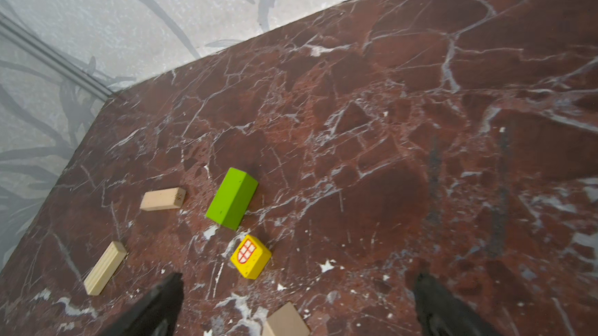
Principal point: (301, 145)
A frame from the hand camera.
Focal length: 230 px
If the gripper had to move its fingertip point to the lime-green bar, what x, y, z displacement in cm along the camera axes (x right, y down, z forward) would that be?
(-7.6, 1.1, 16.9)
